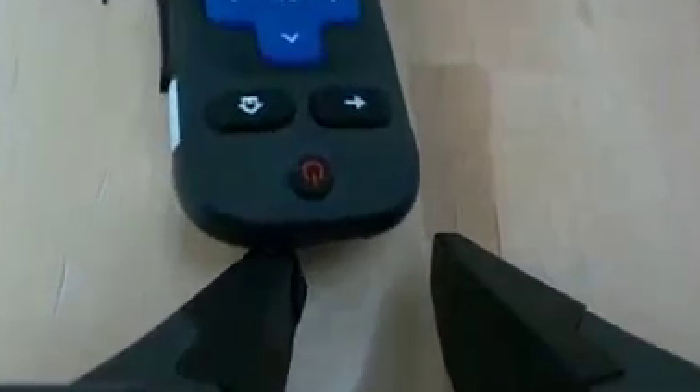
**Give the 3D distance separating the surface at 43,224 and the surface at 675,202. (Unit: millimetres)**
125 millimeters

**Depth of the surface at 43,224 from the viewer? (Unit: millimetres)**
100 millimeters

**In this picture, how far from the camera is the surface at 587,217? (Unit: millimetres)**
125 millimeters

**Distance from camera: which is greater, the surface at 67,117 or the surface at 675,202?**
The surface at 675,202

